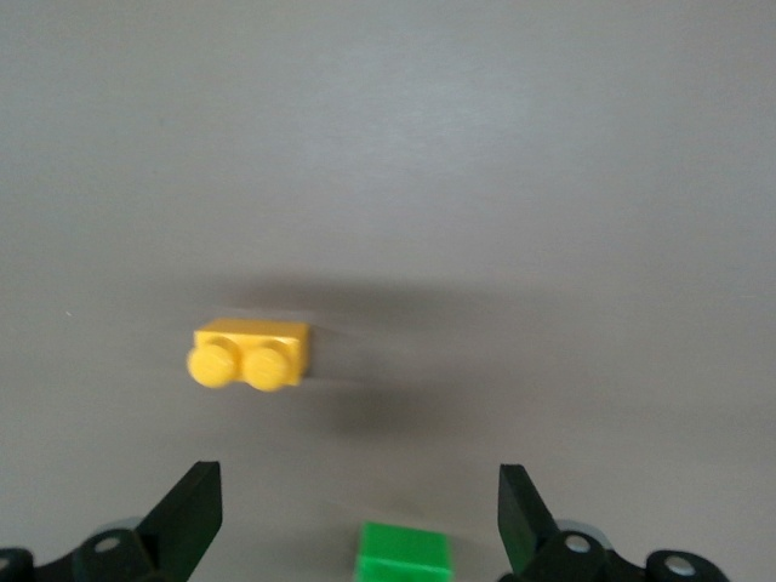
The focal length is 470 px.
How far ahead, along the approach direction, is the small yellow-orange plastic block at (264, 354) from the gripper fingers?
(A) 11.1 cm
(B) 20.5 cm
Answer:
(A) 11.1 cm
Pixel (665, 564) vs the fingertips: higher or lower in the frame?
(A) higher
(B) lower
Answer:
(B) lower
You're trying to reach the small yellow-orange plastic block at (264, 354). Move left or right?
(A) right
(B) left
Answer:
(B) left
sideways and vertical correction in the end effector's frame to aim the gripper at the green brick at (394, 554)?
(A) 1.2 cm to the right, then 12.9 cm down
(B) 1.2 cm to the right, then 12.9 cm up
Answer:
(A) 1.2 cm to the right, then 12.9 cm down
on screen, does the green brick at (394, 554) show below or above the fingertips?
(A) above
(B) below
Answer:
(B) below
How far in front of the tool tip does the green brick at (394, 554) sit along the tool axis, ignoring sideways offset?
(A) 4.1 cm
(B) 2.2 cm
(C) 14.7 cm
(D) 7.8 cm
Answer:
(C) 14.7 cm
